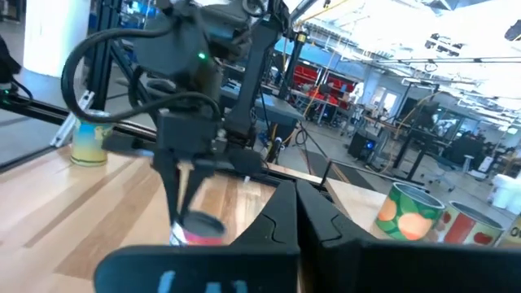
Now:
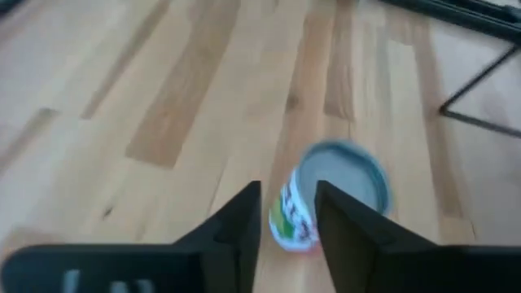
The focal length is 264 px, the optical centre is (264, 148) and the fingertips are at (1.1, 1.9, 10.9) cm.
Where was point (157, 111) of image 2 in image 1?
[88, 242]
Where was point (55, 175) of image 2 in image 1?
out of view
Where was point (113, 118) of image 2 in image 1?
[51, 247]
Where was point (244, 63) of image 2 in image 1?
[160, 213]
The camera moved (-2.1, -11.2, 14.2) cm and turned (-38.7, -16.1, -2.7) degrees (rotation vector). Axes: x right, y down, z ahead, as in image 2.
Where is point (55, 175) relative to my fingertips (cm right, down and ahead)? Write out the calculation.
Same point in image 1: out of view, so can't triangulate
Estimated depth ≈ 21.5 cm
Right of the camera ≈ -17.3 cm
Down from the camera ≈ 2.2 cm
Offset = (right, down, depth) - fingertips = (-17.3, 2.2, 21.5) - (1.1, 1.9, 10.9) = (-18.4, 0.3, 10.6) cm
Between the fingers? no
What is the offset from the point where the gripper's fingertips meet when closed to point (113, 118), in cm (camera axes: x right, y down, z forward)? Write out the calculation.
Same point in image 1: (51, 247)
Lens distortion: small
Without the rotation = (51, 247) rotated by (38.7, 16.1, 2.7) degrees = (155, 52)
Shift in y = 52 - 118 = -66 px
Pixels from centre = 52 - 148 = -96 px
Depth = (focal length × move down - pixels from centre × move ahead) / shift = (264 × (-11.2) - (-96) × 14.2) / (-66) = (-2956.8 - (-1363.2)) / (-66) = -1593.6 / (-66) = 24.1 cm
Right of the camera ≈ -13.9 cm
Down from the camera ≈ -2.8 cm
Offset = (right, down, depth) - fingertips = (-13.9, -2.8, 24.1) - (1.1, 1.9, 10.9) = (-15.0, -4.7, 13.2) cm
Between the fingers? no
